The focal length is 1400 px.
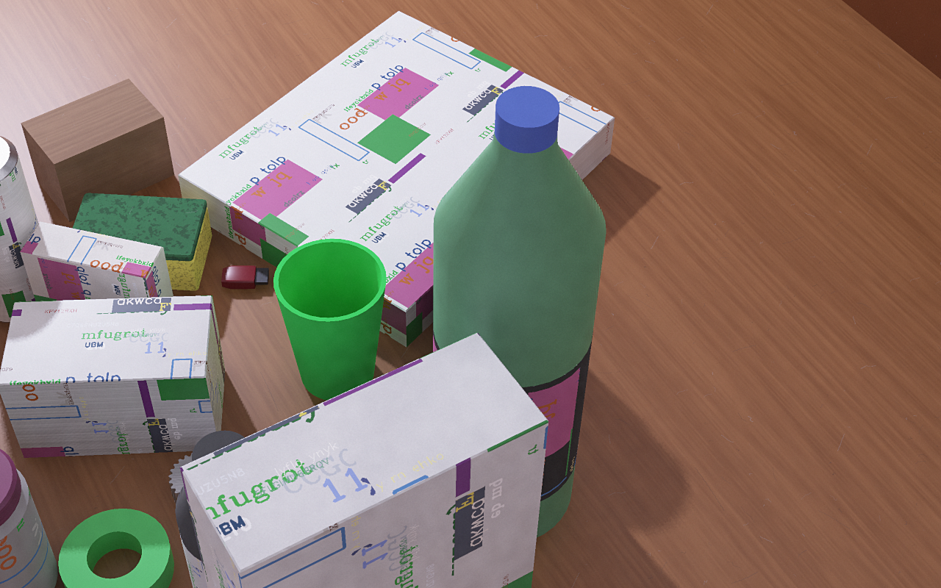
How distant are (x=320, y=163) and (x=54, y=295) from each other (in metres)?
0.21

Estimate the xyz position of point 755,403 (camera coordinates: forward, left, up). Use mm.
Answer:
(930, -190, -73)

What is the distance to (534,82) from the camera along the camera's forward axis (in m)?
1.09

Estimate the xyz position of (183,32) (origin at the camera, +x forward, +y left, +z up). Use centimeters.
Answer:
(118.4, 24.3, 22.2)

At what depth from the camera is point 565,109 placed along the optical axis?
1.07 m

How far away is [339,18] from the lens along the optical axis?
120.1 cm

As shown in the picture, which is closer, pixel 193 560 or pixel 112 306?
pixel 193 560

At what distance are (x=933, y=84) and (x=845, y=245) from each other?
215mm

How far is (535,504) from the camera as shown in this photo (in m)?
0.70

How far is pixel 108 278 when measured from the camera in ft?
2.96

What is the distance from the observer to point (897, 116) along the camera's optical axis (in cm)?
113.0

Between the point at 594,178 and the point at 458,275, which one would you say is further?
the point at 594,178

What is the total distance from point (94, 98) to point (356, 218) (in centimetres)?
22.4

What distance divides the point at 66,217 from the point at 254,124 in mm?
155

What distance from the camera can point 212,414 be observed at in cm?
86.7

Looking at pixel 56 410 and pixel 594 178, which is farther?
pixel 594 178

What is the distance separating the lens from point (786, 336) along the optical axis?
97.1 centimetres
